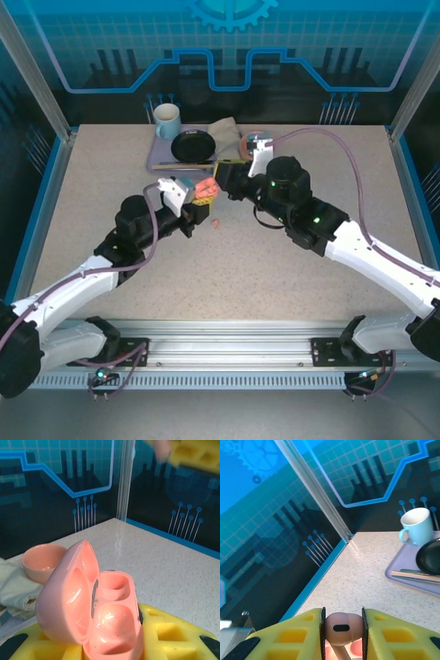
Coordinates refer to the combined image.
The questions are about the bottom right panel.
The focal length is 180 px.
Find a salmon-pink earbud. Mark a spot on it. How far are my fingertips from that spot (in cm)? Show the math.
Where the fingertips would meet: at (343, 618), depth ≈ 9.3 cm
Salmon-pink earbud: at (341, 626), depth ≈ 8.1 cm
Ahead = object depth − fingertip depth = 8.1 − 9.3 = -1.2 cm
Right of the fingertips ≈ -0.1 cm
Down from the fingertips ≈ -0.1 cm
Distance = √(ahead² + right² + down²) = √((-1.2)² + (-0.1)² + (-0.1)²) = 1.2 cm
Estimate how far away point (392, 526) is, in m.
0.71
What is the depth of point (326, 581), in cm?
71.8
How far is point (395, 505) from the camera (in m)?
0.63
